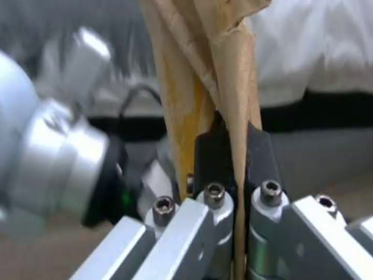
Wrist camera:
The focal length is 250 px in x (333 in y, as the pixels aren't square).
Seen from the camera, point (64, 43) lies at a depth of 52 cm.
Seen from the camera, point (310, 47) lies at a depth of 56 cm.
Seen from the camera, point (304, 121) lies at a depth of 74 cm.
Seen from the camera, point (92, 69) lies at a depth of 22 cm.
Seen from the camera, point (348, 170) lies at a depth of 87 cm.
